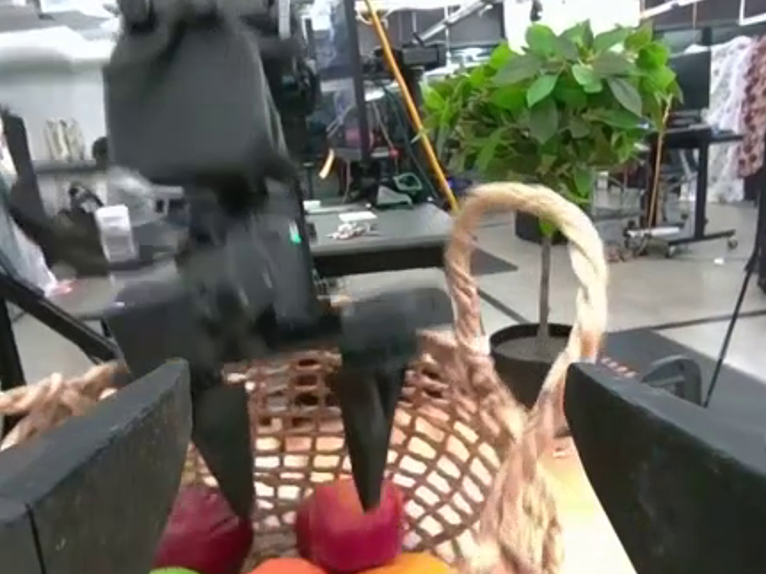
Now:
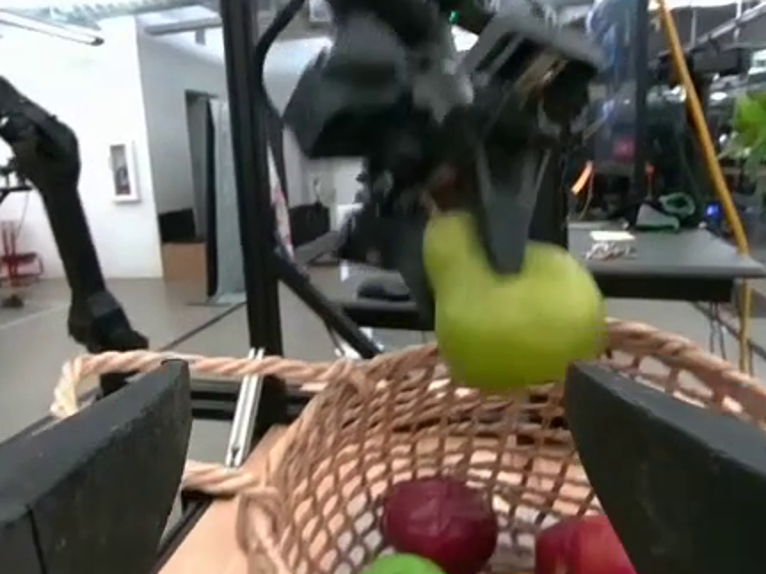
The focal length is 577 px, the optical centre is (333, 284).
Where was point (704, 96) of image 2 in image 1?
[414, 86]
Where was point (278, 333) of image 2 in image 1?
[15, 358]
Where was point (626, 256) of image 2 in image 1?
[367, 233]
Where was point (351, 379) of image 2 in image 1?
[60, 399]
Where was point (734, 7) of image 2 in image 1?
[443, 11]
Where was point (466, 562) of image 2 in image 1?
[227, 559]
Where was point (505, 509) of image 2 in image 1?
[268, 492]
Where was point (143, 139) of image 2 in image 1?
out of view
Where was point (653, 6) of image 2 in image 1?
[362, 5]
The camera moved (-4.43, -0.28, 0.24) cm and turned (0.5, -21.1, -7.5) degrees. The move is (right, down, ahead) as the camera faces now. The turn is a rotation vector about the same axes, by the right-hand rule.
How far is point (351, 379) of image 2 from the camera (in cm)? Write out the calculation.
Same point in image 1: (60, 399)
Lens distortion: small
Corrected for the turn = (60, 399) rotated by (-0.5, 21.1, 7.5) degrees = (278, 373)
Shift in x = 278 - 351 = -73 px
Pixels from centre = 278 - 333 = -55 px
Depth = (focal length * move right - pixels from centre * move ahead) / shift = (577 * (-4.43) - (-55) * 0.24) / (-73) = (-2556.11 - (-13.2)) / (-73) = -2542.91 / (-73) = 34.8 cm
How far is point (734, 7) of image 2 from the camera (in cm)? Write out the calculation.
Same point in image 1: (443, 11)
Lens distortion: small
Corrected for the turn = (443, 11) rotated by (-0.5, 21.1, 7.5) degrees = (734, 6)
Shift in y = 6 - 7 = -1 px, too small to triangulate
Depth ~ 459.4 cm
